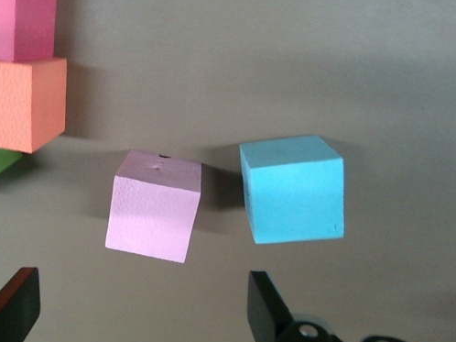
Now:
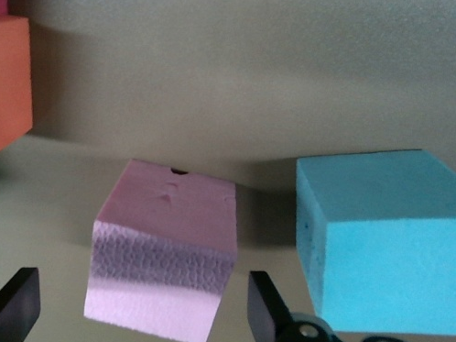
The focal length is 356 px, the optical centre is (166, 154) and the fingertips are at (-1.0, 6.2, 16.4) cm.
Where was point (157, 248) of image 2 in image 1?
[153, 192]
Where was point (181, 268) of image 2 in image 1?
[168, 204]
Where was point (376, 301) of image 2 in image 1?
[284, 219]
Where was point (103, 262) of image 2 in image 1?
[119, 204]
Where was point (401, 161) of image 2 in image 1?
[300, 141]
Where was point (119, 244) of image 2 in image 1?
[129, 190]
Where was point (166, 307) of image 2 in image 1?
[159, 234]
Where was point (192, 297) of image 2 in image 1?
[175, 225]
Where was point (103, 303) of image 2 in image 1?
[119, 235]
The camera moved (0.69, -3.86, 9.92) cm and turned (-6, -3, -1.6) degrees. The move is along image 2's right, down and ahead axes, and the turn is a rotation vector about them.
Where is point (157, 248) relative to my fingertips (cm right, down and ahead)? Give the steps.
In image 1: (153, 192)
Lens distortion: small
Without the rotation = (153, 192) rotated by (6, 3, 1.6) degrees = (171, 154)
Parallax in y = 154 - 248 = -94 px
Pixels from centre = 154 - 154 = 0 px
Depth = (focal length × move down - pixels from centre × move ahead) / parallax = (356 × (-3.86) - 0 × 9.92) / (-94) = (-1374.16 - 0) / (-94) = -1374.16 / (-94) = 14.6 cm
Right of the camera = (x - centre x) × depth / focal length = (157 - 166) × 14.6 / 356 = -0.4 cm
Down from the camera = (y - centre y) × depth / focal length = (248 - 154) × 14.6 / 356 = 3.9 cm
Offset = (right, down, depth) - fingertips = (-0.4, 3.9, 14.6) - (-1.0, 6.2, 16.4) = (0.6, -2.3, -1.8) cm
Between the fingers? no
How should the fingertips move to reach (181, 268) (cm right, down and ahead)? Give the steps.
In image 1: (168, 204)
Lens distortion: small
Without the rotation = (168, 204) rotated by (6, 3, 1.6) degrees = (186, 167)
Parallax in y = 167 - 268 = -101 px
Pixels from centre = 167 - 154 = 13 px
Depth = (focal length × move down - pixels from centre × move ahead) / parallax = (356 × (-3.86) - 13 × 9.92) / (-101) = (-1374.16 - 128.96) / (-101) = -1503.12 / (-101) = 14.9 cm
Right of the camera = (x - centre x) × depth / focal length = (181 - 166) × 14.9 / 356 = 0.6 cm
Down from the camera = (y - centre y) × depth / focal length = (268 - 154) × 14.9 / 356 = 4.8 cm
Offset = (right, down, depth) - fingertips = (0.6, 4.8, 14.9) - (-1.0, 6.2, 16.4) = (1.6, -1.4, -1.5) cm
Between the fingers? maybe
